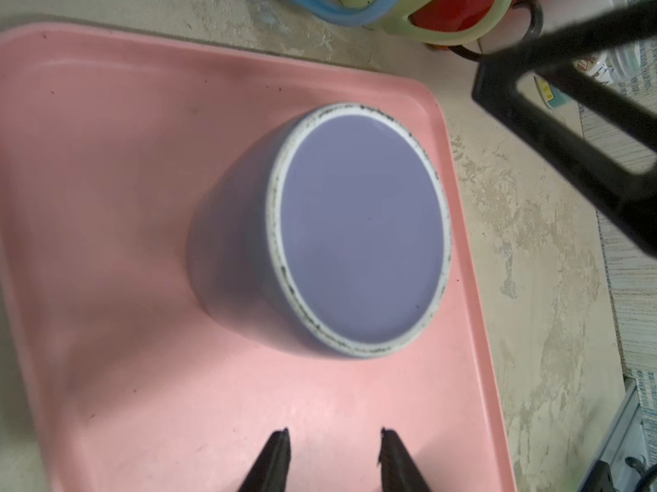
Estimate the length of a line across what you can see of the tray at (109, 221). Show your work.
Real span ≈ 27.1 cm
Opposite edges: (11, 325), (467, 236)
Span in the image = √((467 − 11)² + (325 − 236)²) = 465 px
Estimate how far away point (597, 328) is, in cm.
44.6
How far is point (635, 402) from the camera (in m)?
0.51
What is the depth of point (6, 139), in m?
0.11
